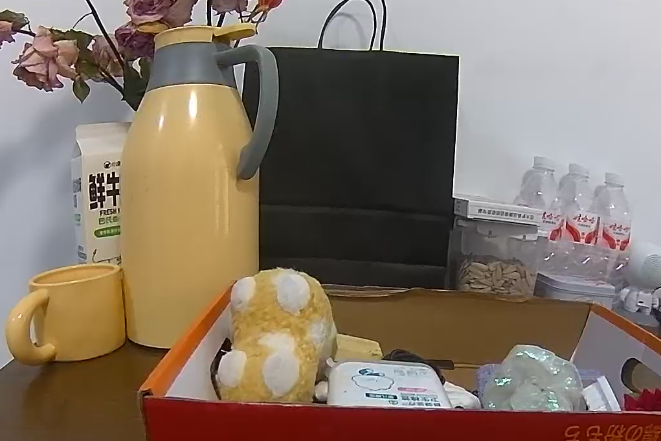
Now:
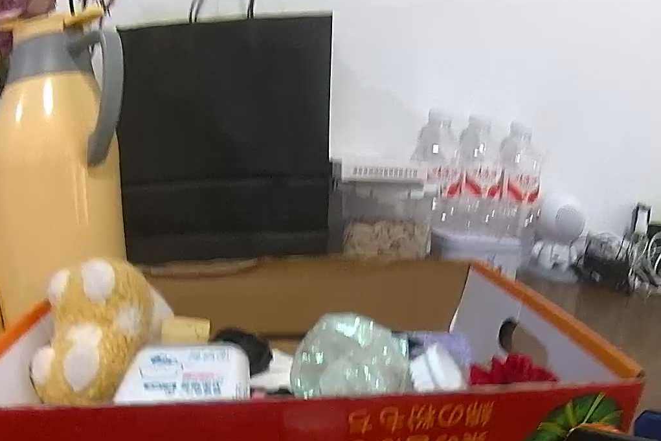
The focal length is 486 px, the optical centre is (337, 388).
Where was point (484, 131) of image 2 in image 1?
[582, 179]
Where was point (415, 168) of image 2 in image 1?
[530, 211]
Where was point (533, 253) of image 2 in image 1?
[621, 298]
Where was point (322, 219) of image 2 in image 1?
[442, 254]
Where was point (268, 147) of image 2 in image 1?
[395, 180]
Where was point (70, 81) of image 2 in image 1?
[218, 93]
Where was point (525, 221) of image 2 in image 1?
[615, 267]
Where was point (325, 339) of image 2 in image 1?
[516, 364]
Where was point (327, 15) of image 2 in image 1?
[454, 58]
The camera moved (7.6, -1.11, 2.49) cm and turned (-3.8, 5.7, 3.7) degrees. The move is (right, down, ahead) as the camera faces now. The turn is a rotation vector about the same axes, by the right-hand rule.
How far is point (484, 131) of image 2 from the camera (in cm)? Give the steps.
Match in image 1: (582, 179)
Lens distortion: too large to triangulate
Estimated depth ≈ 59.5 cm
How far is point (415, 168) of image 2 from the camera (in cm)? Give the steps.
Match in image 1: (530, 211)
Lens distortion: too large to triangulate
Estimated depth ≈ 48.4 cm
